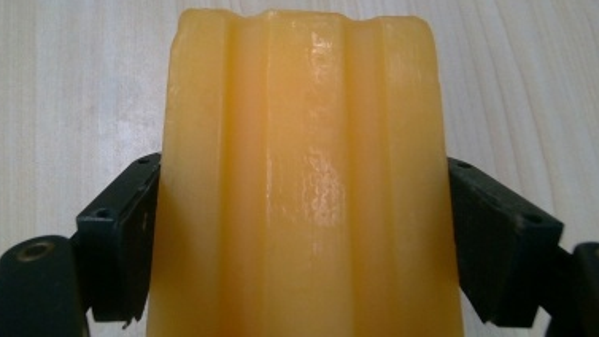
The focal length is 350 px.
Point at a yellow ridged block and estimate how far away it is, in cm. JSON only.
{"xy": [304, 250], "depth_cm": 7.3}
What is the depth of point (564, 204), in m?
0.173
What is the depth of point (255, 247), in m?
0.074
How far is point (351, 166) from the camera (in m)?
0.078
